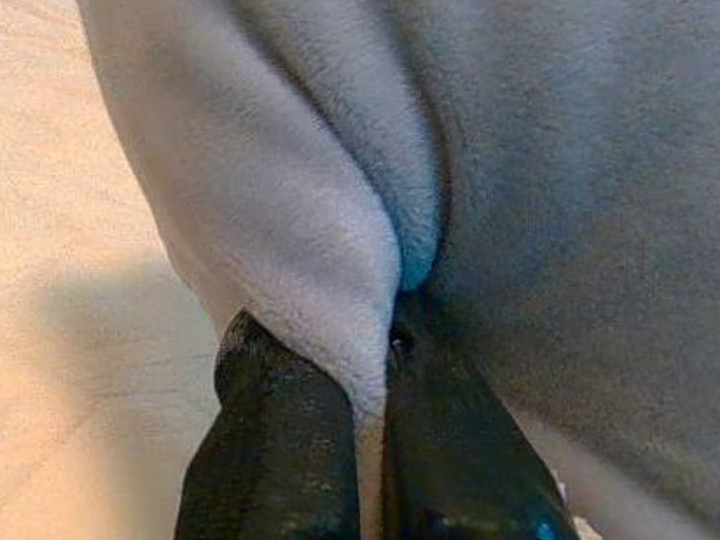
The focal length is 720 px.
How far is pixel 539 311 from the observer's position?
0.284ft

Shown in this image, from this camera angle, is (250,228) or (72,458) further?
(72,458)

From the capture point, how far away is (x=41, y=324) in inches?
14.55

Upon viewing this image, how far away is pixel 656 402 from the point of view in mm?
83

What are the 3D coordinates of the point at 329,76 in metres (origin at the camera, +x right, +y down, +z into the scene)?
(-0.003, -0.020, 0.074)

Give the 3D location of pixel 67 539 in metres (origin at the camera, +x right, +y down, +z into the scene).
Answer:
(-0.123, 0.113, 0.285)

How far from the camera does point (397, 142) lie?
7.7cm

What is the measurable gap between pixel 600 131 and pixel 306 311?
0.116ft

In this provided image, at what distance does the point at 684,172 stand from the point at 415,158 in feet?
0.088

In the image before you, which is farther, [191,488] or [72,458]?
[72,458]

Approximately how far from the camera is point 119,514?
0.298 meters

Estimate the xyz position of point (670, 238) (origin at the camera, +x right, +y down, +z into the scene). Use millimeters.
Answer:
(32, -3, 77)

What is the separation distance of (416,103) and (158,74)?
1.20 inches

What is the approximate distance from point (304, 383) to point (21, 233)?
40.8 centimetres

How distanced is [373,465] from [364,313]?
15mm

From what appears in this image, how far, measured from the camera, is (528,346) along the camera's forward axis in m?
0.089

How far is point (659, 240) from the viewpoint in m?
0.078

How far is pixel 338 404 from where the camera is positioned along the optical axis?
6.9 centimetres

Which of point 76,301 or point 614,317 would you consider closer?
point 614,317

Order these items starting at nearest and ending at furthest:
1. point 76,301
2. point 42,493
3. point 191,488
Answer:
1. point 191,488
2. point 42,493
3. point 76,301

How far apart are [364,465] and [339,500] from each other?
0.033ft

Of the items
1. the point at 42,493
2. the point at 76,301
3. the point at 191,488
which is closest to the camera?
the point at 191,488

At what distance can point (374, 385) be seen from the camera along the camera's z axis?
72 millimetres
